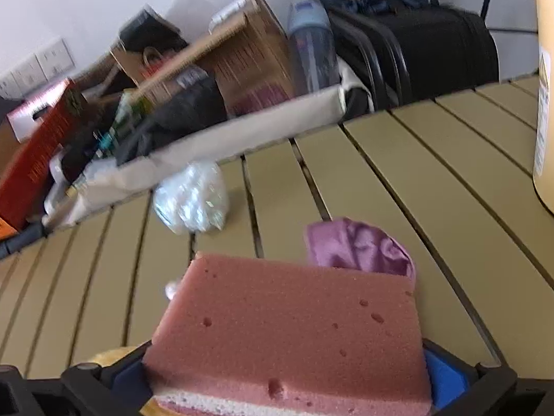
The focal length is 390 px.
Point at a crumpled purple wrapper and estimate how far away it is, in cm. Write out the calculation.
Position in the image: (358, 251)
Edges: (304, 237), (408, 253)
Size in pixels = √((408 − 304)² + (253 − 237)²) = 105 px
Actual size ≈ 5.7 cm
Distance from the camera = focal length × actual size / size in pixels = 390 × 5.7 / 105 = 21.2 cm
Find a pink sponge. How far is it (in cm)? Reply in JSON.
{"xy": [288, 337], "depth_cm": 12.8}
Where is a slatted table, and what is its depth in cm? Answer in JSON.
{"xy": [475, 192], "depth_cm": 28.5}
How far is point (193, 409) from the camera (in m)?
0.118
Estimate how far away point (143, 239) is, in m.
0.378
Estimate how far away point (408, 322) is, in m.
0.135
